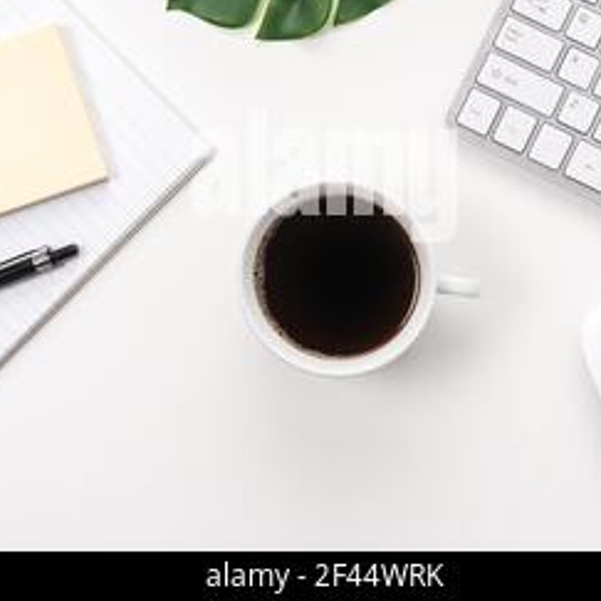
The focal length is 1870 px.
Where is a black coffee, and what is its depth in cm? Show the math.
Pixel: (340, 278)
Endpoints: (258, 263), (416, 290)
Apparent span = √((416 - 258)² + (290 - 263)²) = 160 px
Real span ≈ 7.4 cm
Distance = focal length · real span / apparent span = 1870 · 7.4 / 160 = 86.5 cm
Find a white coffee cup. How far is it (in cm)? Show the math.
Pixel: (362, 359)
Endpoints: (243, 268), (473, 298)
Apparent span = √((473 - 243)² + (298 - 268)²) = 232 px
Real span ≈ 10.5 cm
Distance = focal length · real span / apparent span = 1870 · 10.5 / 232 = 84.6 cm
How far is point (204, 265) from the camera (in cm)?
90.7
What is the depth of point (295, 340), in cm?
85.9
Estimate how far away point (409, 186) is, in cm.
90.0
